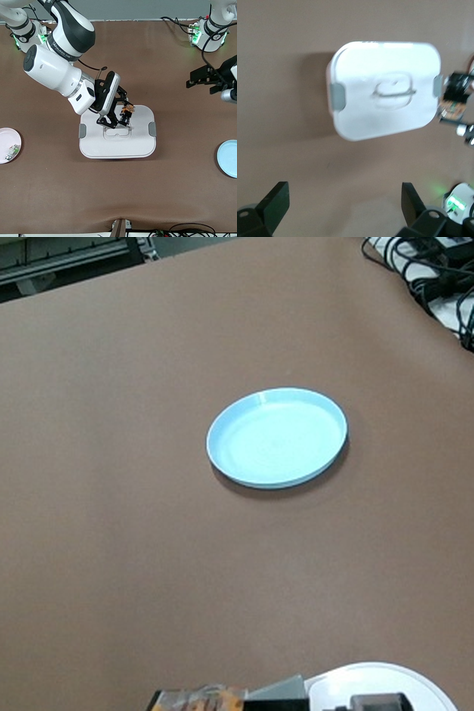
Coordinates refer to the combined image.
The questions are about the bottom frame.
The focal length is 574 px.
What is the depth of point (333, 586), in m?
0.63
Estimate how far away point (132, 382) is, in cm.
89.9
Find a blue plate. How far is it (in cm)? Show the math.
Location: (278, 438)
Edges: (209, 456), (345, 422)
Size in the image = √((345 − 209)² + (456 − 422)²) = 140 px
Actual size ≈ 18.7 cm
Distance from the camera = focal length × actual size ÷ size in the image = 574 × 18.7 ÷ 140 = 76.7 cm
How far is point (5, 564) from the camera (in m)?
0.69
